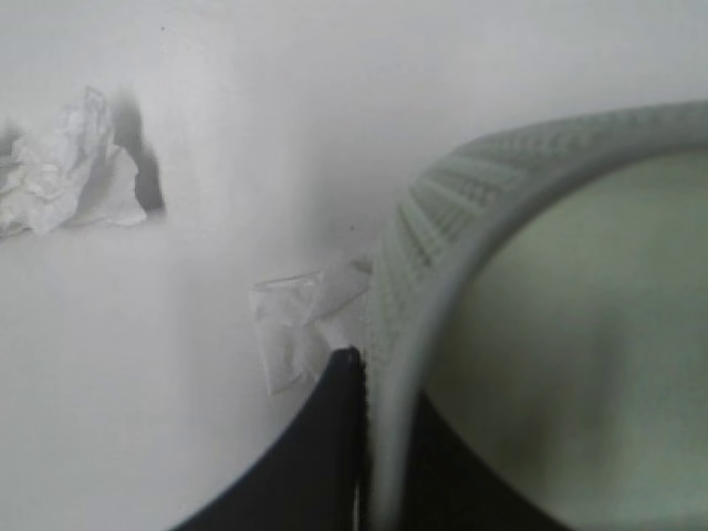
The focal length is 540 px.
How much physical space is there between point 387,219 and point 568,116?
0.077 m

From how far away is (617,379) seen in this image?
16.4 cm

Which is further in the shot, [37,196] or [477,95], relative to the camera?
[477,95]

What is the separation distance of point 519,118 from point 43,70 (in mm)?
164

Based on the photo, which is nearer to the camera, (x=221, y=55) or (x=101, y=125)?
(x=101, y=125)

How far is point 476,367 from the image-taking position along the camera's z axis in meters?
0.157

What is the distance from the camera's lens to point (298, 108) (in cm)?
19.2

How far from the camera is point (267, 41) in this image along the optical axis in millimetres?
187

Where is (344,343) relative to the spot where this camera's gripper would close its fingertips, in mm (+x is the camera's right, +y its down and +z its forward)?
(-7, 3, 87)

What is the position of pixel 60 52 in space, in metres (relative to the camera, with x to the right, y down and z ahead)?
(-0.097, -0.065, 0.179)

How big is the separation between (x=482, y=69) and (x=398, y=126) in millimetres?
37

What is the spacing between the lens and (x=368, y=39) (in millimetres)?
191

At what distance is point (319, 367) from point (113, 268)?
0.273 feet

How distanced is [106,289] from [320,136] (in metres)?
0.094

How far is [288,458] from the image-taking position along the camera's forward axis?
0.077 m

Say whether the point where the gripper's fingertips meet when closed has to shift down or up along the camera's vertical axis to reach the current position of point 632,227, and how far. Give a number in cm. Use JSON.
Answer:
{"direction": "up", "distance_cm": 3.9}

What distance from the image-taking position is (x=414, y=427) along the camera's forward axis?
8.6cm

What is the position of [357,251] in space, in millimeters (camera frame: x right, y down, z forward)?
(0, 1, 203)

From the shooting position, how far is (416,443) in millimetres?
81

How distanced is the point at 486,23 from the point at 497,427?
137 mm

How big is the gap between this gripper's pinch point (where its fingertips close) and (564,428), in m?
0.077

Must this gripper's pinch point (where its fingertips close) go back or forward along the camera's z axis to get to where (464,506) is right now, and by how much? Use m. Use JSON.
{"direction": "back", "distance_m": 0.055}

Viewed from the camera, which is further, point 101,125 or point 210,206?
point 210,206

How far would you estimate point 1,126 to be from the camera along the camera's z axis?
17.6 cm

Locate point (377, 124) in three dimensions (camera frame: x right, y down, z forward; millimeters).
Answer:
(7, -45, 196)
